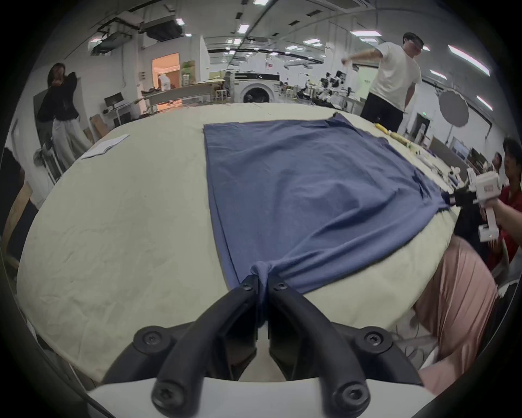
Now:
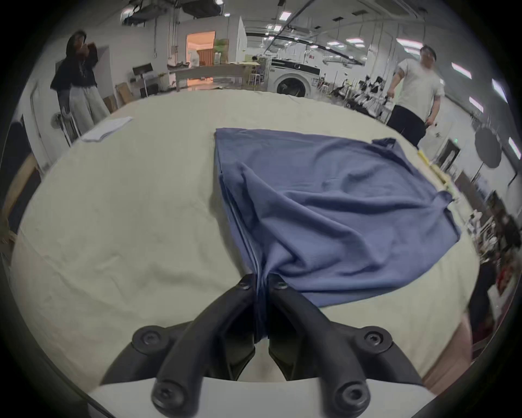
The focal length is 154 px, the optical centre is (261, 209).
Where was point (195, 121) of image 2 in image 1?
[183, 128]
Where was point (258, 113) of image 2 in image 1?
[229, 118]
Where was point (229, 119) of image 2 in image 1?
[208, 124]
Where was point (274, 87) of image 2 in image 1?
[240, 99]
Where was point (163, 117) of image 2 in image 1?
[155, 130]
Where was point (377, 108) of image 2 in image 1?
[341, 100]
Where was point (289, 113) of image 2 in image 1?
[252, 114]
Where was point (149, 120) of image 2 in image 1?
[144, 134]
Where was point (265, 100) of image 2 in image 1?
[233, 108]
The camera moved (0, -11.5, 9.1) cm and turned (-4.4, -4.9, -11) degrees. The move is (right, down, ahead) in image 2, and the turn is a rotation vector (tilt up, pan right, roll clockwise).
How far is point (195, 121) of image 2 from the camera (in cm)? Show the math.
Same point in image 1: (183, 128)
Lens distortion: too large to triangulate
Estimated depth: about 31.0 cm
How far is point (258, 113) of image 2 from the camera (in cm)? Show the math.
Same point in image 1: (229, 118)
Lens distortion: too large to triangulate
Estimated depth: about 38.0 cm
